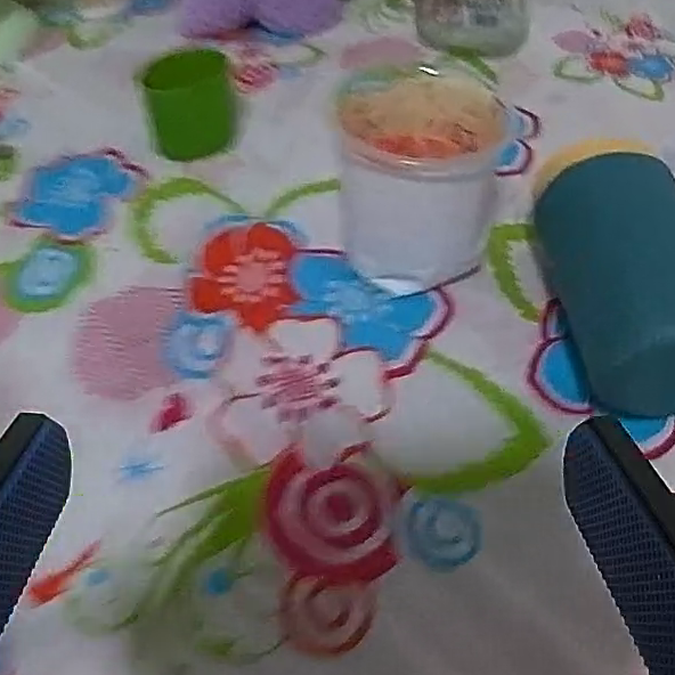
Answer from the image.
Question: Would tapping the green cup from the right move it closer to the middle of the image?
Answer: No.

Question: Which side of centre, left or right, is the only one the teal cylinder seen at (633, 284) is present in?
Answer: Right.

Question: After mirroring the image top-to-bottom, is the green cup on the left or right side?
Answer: Left.

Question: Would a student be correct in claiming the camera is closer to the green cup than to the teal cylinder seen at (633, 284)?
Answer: No.

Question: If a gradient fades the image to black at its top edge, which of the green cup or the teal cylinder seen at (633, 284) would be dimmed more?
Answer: The green cup.

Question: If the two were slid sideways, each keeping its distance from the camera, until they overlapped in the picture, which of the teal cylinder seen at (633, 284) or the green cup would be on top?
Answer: The teal cylinder.

